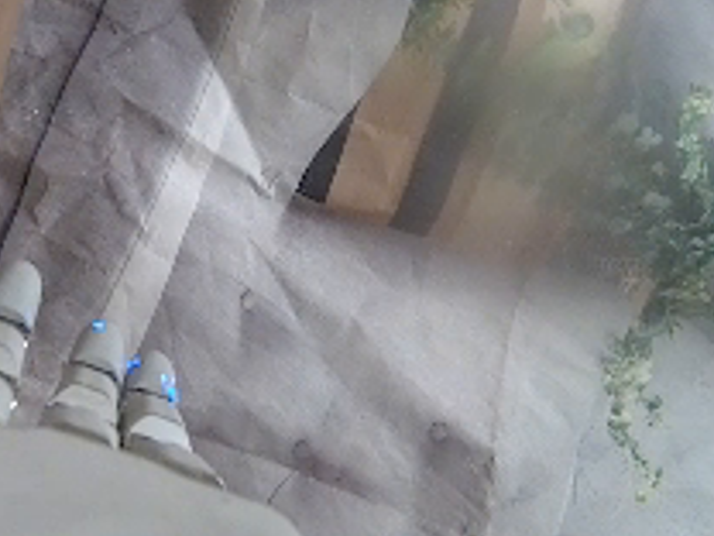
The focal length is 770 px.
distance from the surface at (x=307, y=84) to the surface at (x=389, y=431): 0.229 m
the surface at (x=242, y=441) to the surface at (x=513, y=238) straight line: 0.232 m
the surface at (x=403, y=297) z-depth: 0.578 m
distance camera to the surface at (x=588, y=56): 0.578 m
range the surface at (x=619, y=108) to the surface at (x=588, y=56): 0.038 m
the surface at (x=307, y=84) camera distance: 0.547 m
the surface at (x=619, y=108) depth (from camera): 0.583 m
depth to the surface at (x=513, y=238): 0.592 m
